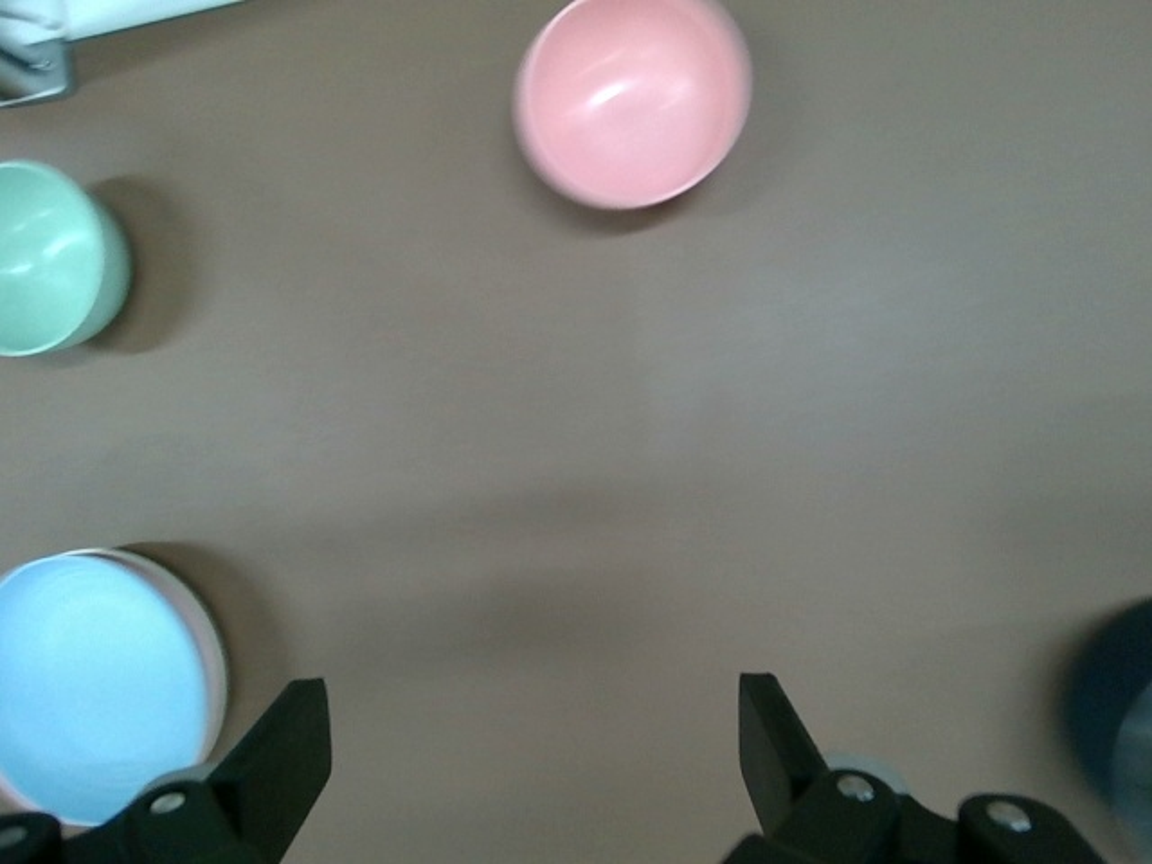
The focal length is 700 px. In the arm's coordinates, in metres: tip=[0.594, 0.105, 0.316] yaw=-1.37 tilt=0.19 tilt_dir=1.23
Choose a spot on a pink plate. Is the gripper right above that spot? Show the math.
Pink plate: at (634, 89)
Going straight down, the gripper lands at: (636, 512)
Error right in the image: about 0.004 m
Error up in the image: about 0.278 m
Image right, in the arm's axes = (cos(yaw), sin(yaw)) = (cos(-1.37), sin(-1.37)) = (0.199, -0.980)
Image up, in the arm's axes = (-sin(yaw), cos(yaw)) = (0.980, 0.199)
Move = error right * image right + error up * image up = 0.004 * (0.199, -0.980) + 0.278 * (0.980, 0.199) = (0.273, 0.051) m
Goal = tip + move = (0.594, 0.105) + (0.273, 0.051) = (0.867, 0.156) m
Distance to move = sqrt(0.273^2 + 0.051^2) = 0.278 m
Lined up (within 0.02 m)? 0.278 >= 0.02, so no
